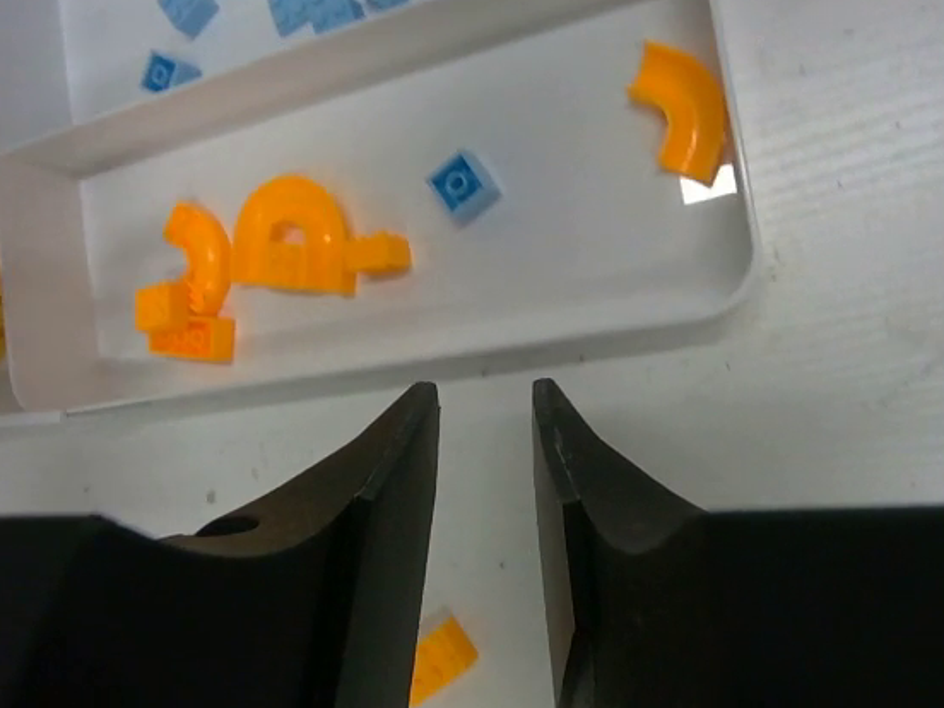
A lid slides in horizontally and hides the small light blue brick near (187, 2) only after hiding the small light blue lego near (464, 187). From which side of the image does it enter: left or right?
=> right
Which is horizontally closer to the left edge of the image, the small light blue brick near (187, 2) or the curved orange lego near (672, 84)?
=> the small light blue brick
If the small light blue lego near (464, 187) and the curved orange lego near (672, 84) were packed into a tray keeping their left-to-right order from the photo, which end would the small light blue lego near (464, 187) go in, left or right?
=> left
